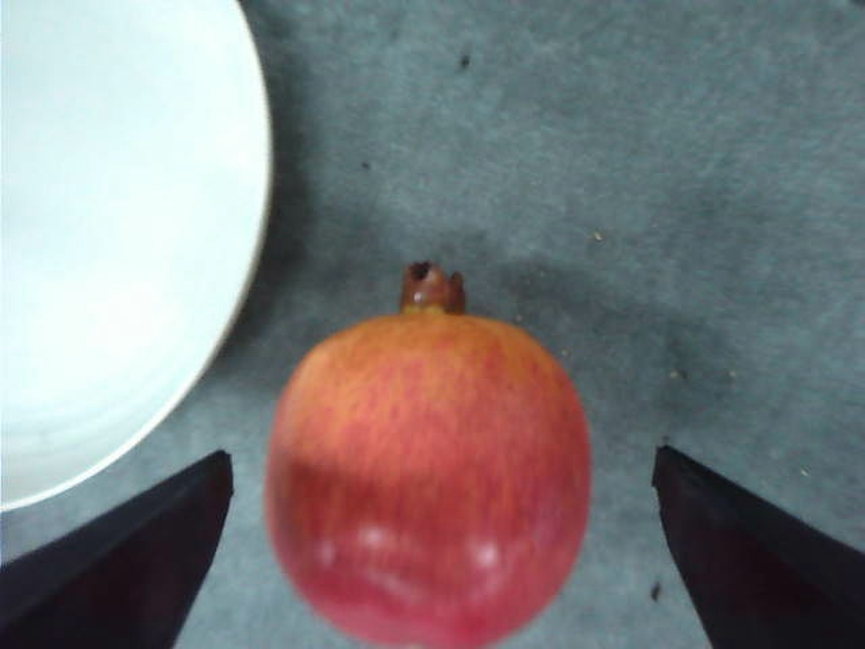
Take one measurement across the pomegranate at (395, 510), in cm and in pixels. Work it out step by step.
Actual size ~ 7.1 cm
Opposite edges: (307, 599), (551, 355)
Size in pixels = sqrt((551 - 307)**2 + (599 - 355)**2) = 345 px
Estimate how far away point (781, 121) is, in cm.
17.6
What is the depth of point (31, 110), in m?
0.202
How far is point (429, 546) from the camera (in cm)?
11.2
